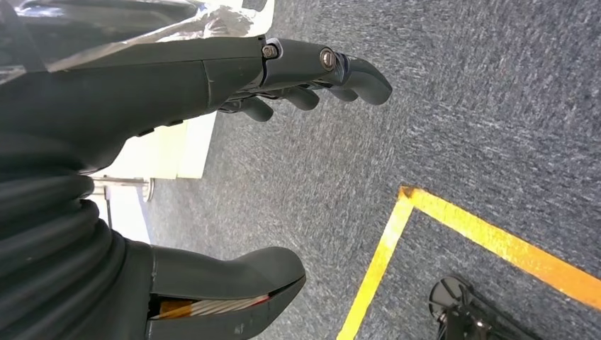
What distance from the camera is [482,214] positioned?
0.547 m

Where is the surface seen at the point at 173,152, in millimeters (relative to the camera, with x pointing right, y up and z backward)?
(-644, 102, -1527)

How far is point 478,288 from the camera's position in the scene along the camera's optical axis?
544mm

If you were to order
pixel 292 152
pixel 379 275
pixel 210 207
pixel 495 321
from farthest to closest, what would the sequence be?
pixel 210 207
pixel 292 152
pixel 379 275
pixel 495 321

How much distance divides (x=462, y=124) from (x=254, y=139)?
0.734 m

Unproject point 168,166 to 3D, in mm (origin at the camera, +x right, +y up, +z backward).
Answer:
(-690, 31, -1565)

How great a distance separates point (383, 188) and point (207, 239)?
947mm

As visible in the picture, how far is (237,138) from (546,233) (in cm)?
103.1

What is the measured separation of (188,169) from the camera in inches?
60.82

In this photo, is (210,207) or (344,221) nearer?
(344,221)

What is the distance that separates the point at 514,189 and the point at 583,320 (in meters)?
0.205

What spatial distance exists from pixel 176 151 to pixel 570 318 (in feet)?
4.995

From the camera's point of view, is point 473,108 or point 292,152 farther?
point 292,152

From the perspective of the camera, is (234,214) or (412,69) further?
(234,214)

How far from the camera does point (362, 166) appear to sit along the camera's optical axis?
0.761 m

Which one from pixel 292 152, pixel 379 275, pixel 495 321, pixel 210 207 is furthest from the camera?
pixel 210 207

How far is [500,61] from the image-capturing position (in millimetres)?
542

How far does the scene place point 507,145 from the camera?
525mm

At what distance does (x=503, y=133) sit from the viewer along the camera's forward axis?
530 millimetres

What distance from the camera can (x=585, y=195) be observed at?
0.444 m

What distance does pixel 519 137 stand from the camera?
51.2 cm

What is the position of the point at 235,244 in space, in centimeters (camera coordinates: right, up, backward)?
(-26.0, -27.7, -118.7)

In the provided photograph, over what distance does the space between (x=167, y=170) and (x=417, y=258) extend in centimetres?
134.0
